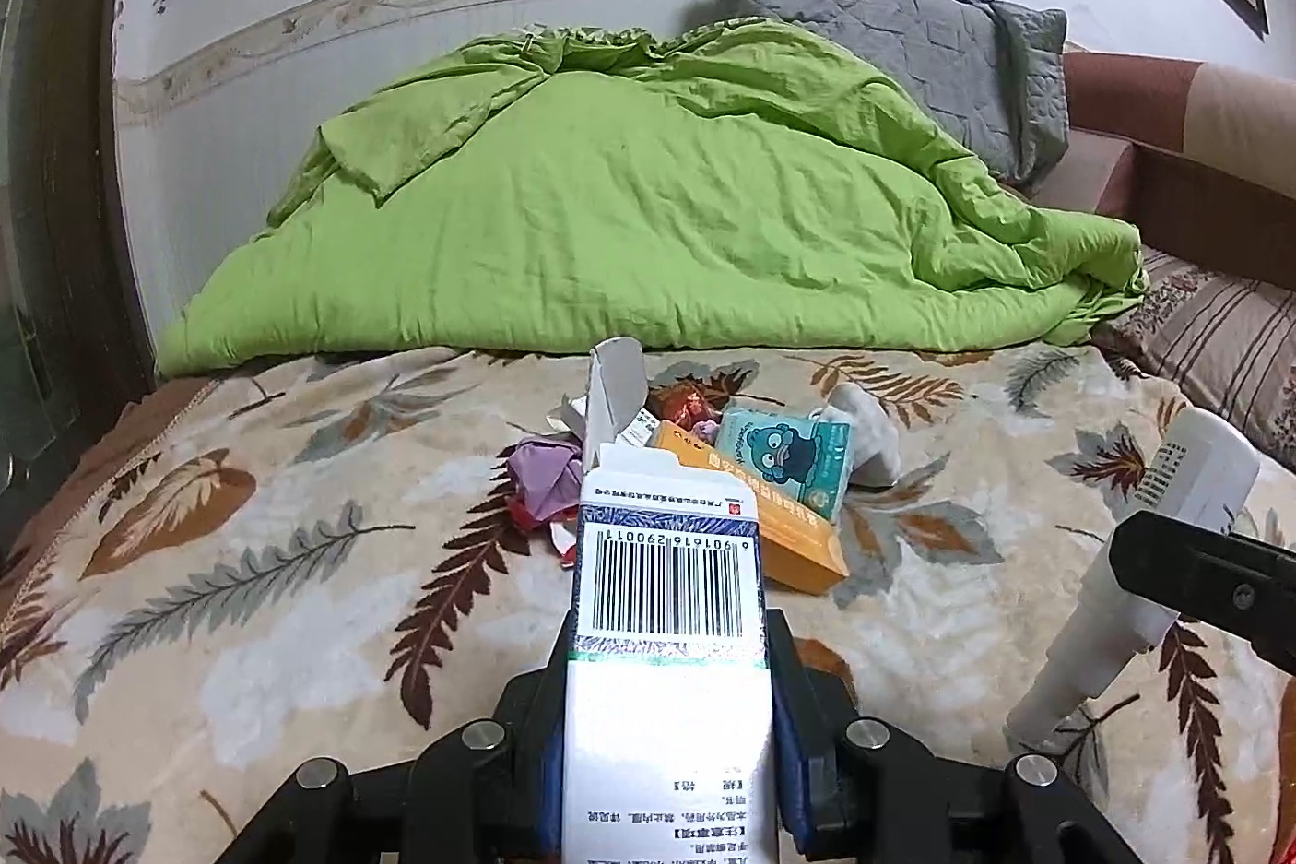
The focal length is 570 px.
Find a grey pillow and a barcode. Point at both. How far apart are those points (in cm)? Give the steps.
Grey pillow: pixel (911, 51), depth ≈ 65.8 cm
Barcode: pixel (669, 588), depth ≈ 9.6 cm
Offset across the image ≈ 79.9 cm
Depth offset = 65.8 - 9.6 = 56.2 cm
Straight-line distance = sqrt(offset across the image^2 + depth offset^2) = sqrt(79.9^2 + 56.2^2) = 97.7 cm
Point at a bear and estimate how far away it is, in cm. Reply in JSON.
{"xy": [786, 455], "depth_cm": 29.9}
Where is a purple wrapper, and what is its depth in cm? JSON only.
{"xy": [547, 470], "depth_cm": 27.7}
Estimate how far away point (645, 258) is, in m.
0.541
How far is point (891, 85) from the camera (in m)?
0.619
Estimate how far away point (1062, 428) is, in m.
0.412
